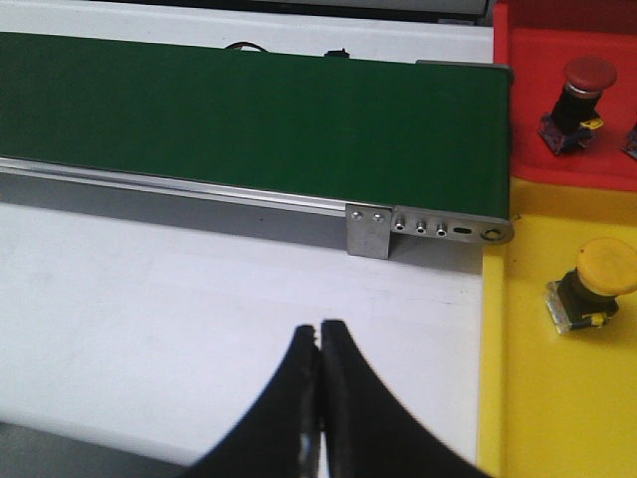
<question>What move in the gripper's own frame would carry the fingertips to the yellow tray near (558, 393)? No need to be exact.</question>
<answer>Right by 0.16 m / down by 0.15 m / forward by 0.17 m.</answer>
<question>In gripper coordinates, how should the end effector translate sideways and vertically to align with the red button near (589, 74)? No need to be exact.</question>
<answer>Right by 0.21 m / up by 0.05 m.</answer>
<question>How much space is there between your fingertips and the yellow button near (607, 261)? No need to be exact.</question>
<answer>0.25 m.</answer>
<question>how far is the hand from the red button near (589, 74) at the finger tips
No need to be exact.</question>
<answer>0.37 m.</answer>
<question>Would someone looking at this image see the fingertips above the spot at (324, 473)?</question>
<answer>Yes.</answer>
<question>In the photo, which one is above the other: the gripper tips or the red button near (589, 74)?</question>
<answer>The red button near (589, 74).</answer>
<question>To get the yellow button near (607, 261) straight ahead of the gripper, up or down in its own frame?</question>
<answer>Down.</answer>
